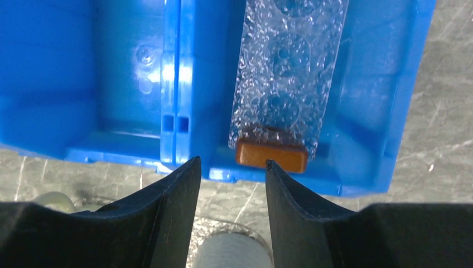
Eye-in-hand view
**Question:** Is the brown block handle at 271,153 left or right of the robot hand?
**Answer:** Right, judging by the image.

**Question:** What forward distance along the gripper's pointing direction separates the fingertips from the brown block handle at 271,153, in cm?
**Answer:** 3.3 centimeters along the approach axis.

